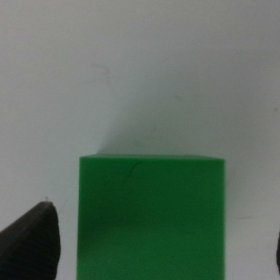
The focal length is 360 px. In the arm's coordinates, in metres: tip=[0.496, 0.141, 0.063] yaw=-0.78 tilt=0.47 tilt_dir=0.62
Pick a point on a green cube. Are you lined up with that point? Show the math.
Green cube: at (152, 214)
Going straight down, the gripper lands at: (165, 235)
Offset right in the picture ≈ -0.006 m
Offset up in the picture ≈ 0.007 m
Picture right, in the arm's axes = (cos(yaw), sin(yaw)) = (cos(-0.78), sin(-0.78)) = (0.711, -0.703)
Picture up, in the arm's axes = (-sin(yaw), cos(yaw)) = (0.703, 0.711)
Move = offset right · picture right + offset up · picture up = -0.006 · (0.711, -0.703) + 0.007 · (0.703, 0.711) = (0.001, 0.009) m
New position = tip + move = (0.496, 0.141) + (0.001, 0.009) = (0.497, 0.150) m
Distance to move = √(0.001² + 0.009²) = 0.009 m
Lined up (within 0.02 m)? 0.009 < 0.02, so yes
